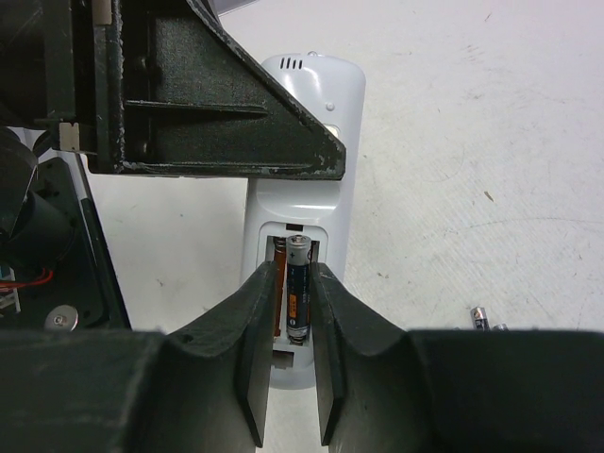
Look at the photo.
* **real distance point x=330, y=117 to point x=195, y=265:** 24.2 centimetres
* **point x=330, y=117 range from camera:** 14.3 centimetres
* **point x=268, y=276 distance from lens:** 12.6 centimetres
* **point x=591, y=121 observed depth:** 37.7 centimetres
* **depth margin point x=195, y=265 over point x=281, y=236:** 19.6 centimetres
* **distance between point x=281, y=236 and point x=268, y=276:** 2.6 centimetres
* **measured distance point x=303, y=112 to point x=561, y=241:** 30.3 centimetres
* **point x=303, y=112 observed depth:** 13.5 centimetres
